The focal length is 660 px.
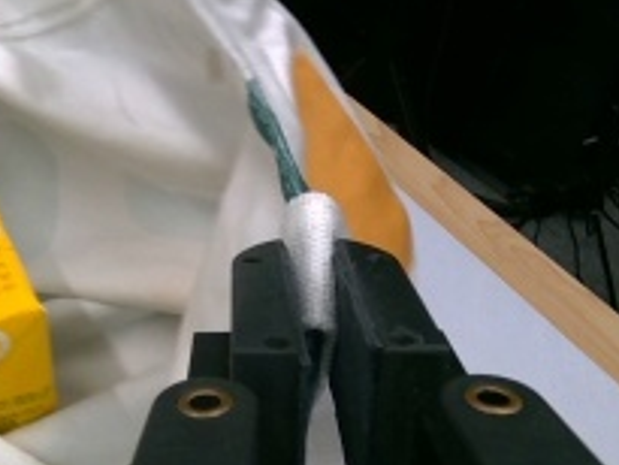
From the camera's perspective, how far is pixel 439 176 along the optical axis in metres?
0.499

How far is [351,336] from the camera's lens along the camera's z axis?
8.7 centimetres

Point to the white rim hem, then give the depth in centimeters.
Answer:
(312,252), 11.3 centimeters

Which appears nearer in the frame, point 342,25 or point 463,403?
point 463,403

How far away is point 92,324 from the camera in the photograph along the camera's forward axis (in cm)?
28.0

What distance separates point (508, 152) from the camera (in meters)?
1.612

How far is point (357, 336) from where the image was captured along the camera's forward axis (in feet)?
0.275

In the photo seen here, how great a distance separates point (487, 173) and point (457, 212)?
4.126ft

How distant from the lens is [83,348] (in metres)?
0.278

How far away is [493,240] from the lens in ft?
1.469

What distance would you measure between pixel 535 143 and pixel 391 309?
1.582 meters

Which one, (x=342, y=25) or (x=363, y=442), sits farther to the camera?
(x=342, y=25)

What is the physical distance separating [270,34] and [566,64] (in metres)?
1.402

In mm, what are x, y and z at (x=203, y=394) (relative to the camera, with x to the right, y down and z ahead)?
(-12, 18, 70)

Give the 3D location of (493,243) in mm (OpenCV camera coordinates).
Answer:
(121, 7, 445)

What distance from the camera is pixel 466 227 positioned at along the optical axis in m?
0.450

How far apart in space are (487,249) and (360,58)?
114.7 centimetres

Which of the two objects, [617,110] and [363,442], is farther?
[617,110]
